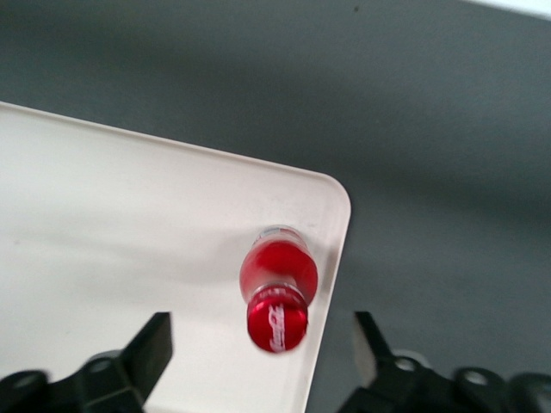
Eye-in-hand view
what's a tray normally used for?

it's used for holding or carrying things like food and drinks.

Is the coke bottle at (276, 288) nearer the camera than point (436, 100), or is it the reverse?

the coke bottle at (276, 288)

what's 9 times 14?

it's 126

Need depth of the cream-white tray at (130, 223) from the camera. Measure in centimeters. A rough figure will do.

32 centimetres

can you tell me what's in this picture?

a red bottle sits near the corner of a pale tray on a dark grey surface, with black gripper fingers poking in at the bottom.

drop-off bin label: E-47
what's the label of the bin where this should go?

E-47

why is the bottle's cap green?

the cap isn't green, it's red with white lettering.

